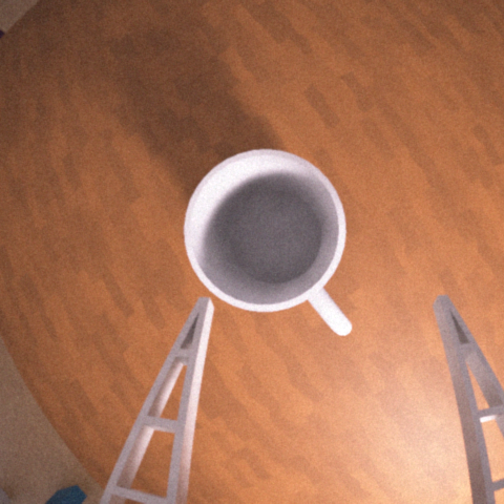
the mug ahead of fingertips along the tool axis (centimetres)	10.1
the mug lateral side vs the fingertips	left
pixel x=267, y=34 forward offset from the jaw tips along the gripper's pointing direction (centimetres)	23.3
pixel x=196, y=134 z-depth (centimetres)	22.9
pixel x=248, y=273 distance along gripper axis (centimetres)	7.9
